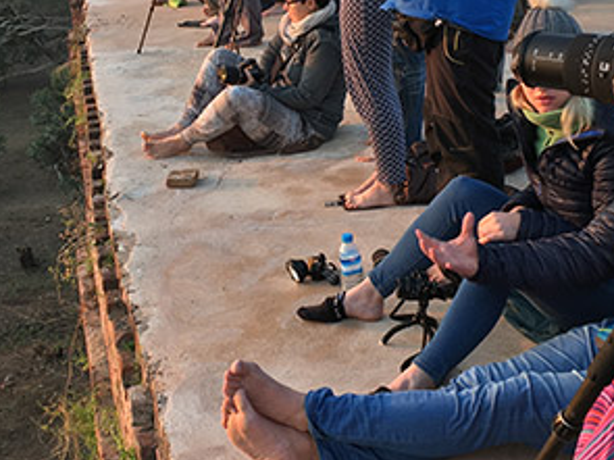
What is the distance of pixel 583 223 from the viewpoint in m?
2.81

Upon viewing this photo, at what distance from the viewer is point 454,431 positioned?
248 cm

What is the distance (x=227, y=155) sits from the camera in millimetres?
5016

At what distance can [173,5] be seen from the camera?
895 cm

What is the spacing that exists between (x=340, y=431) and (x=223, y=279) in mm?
1277

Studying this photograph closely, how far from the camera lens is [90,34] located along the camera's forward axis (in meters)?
8.27

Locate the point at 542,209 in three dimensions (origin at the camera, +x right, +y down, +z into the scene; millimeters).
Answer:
(664, -64, 2892)

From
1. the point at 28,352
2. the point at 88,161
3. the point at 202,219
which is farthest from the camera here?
the point at 28,352

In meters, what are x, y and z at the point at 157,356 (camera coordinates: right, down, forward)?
(-0.47, 0.40, 3.16)

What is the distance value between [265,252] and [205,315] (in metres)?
0.53

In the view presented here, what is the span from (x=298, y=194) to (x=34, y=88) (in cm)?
2902

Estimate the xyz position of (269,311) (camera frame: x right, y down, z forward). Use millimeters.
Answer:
(-129, 270, 3407)

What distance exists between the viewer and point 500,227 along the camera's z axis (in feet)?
9.04

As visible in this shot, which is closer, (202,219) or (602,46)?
(602,46)

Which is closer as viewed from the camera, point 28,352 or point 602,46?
point 602,46

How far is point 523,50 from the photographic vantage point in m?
1.89

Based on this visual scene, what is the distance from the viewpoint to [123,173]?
190 inches

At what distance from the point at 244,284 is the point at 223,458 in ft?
3.43

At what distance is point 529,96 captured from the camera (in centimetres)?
279

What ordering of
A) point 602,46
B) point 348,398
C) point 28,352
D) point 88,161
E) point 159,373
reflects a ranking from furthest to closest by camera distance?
point 28,352, point 88,161, point 159,373, point 348,398, point 602,46

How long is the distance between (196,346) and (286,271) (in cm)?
59

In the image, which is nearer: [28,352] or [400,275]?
[400,275]

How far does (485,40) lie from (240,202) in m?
1.48
